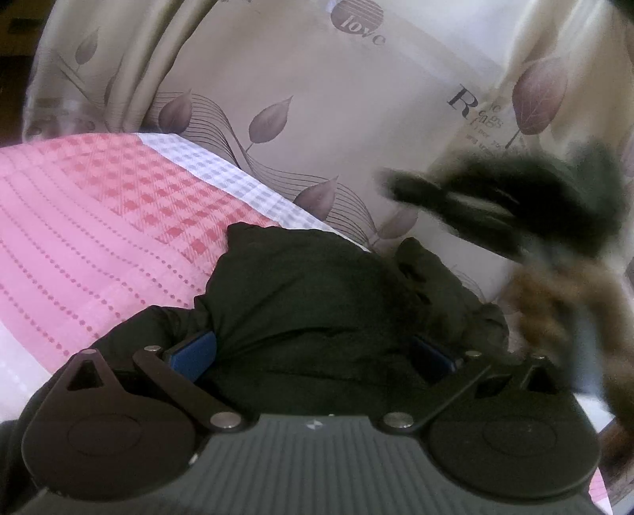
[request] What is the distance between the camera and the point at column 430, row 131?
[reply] 15.3 in
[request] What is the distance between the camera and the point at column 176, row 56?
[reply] 13.4 in
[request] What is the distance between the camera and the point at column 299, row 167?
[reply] 18.0 in
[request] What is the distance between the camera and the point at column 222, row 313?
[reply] 5.8 in
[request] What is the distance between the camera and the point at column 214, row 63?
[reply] 14.5 in
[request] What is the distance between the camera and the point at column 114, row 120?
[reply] 14.9 in
